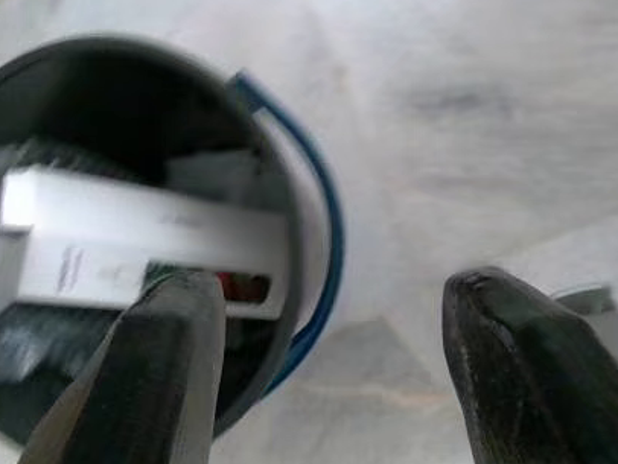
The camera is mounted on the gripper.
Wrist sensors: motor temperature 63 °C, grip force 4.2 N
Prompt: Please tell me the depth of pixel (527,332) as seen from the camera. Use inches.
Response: 2.8 inches.

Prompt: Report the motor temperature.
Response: 63 °C

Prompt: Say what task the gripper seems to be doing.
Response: It seems to be reaching toward a round bin with items inside, perhaps to pick something up or drop something in.

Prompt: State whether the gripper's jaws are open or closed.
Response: The gripper's jaws are open.

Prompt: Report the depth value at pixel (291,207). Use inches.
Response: 15.1 inches.

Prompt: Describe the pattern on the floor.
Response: Marble-like, with soft grey mottling

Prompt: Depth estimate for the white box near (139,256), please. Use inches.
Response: 20.2 inches.

